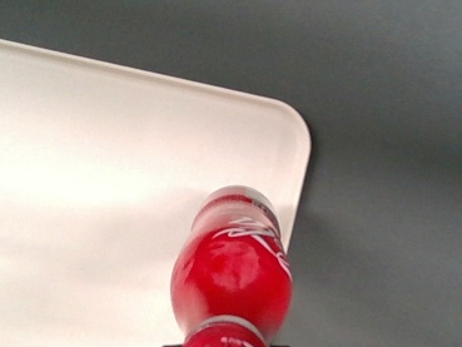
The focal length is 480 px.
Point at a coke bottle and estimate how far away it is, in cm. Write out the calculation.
Pixel: (232, 276)
Endpoints: (174, 311), (286, 311)
Size in pixels = 286 - 174 = 112 px
True size ≈ 4.2 cm
Depth = focal length × true size / size in pixels = 480 × 4.2 / 112 = 18.0 cm
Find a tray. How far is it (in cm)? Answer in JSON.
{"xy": [25, 184], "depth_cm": 38.1}
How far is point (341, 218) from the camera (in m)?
0.374
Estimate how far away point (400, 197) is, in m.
0.372
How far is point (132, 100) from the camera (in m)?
0.374
